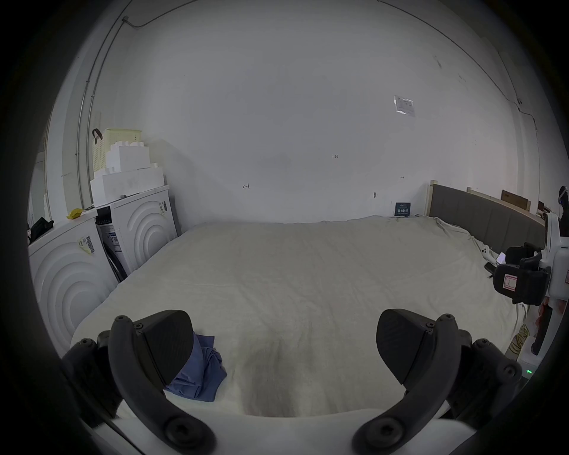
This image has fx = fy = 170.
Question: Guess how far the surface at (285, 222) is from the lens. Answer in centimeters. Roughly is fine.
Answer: 125 centimeters

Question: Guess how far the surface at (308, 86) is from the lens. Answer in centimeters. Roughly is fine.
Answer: 91 centimeters

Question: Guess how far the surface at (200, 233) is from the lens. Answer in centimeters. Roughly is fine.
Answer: 99 centimeters

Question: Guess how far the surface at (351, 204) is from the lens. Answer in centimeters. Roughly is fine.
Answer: 121 centimeters

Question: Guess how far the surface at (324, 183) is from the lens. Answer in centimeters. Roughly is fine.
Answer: 116 centimeters

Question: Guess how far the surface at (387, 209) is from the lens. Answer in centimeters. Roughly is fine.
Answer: 123 centimeters

